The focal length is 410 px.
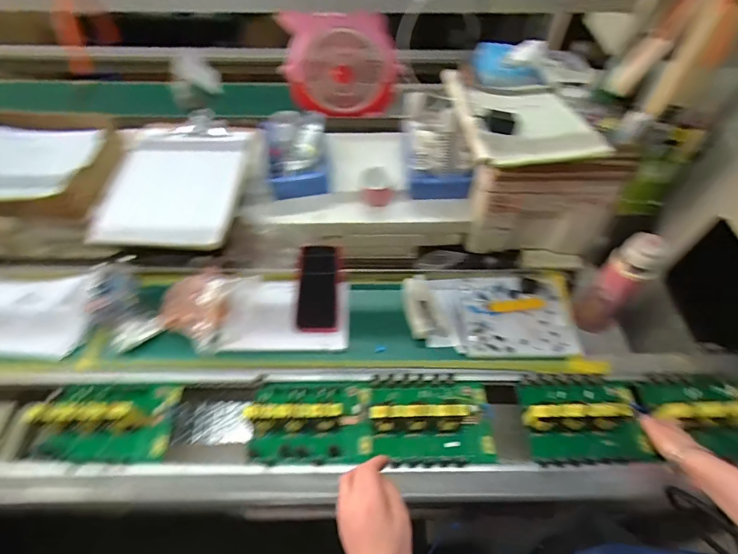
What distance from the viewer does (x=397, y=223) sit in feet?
2.686

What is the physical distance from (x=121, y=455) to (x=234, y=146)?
540 mm

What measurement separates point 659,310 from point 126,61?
56.05 inches

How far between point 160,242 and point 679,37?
2.783ft

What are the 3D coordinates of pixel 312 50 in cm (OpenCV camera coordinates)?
(-13.1, -52.5, 96.2)

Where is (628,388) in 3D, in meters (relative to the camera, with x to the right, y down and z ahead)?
(0.414, 0.178, 0.661)

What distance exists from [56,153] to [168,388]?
0.537 meters

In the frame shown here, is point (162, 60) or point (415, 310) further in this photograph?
point (162, 60)

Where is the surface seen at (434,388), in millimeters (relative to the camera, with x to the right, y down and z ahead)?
(105, 179, 664)

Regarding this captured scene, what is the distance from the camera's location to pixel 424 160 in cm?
78.8

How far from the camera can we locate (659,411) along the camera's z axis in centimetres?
61.5

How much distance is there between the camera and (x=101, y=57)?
3.542ft

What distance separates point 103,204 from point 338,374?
1.810 feet

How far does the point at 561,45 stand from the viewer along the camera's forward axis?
54.06 inches

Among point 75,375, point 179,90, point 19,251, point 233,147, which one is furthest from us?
point 179,90

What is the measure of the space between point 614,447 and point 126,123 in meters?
1.108

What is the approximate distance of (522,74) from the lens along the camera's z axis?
76.8 centimetres

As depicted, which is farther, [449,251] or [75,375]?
[449,251]

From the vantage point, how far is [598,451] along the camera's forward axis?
2.020 ft

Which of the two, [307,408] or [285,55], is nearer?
[307,408]

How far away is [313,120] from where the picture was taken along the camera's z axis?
87.5 centimetres

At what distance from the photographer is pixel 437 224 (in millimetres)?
824

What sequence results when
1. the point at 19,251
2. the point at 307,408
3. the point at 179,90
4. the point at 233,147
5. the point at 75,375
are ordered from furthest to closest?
the point at 179,90 > the point at 19,251 > the point at 233,147 > the point at 75,375 > the point at 307,408
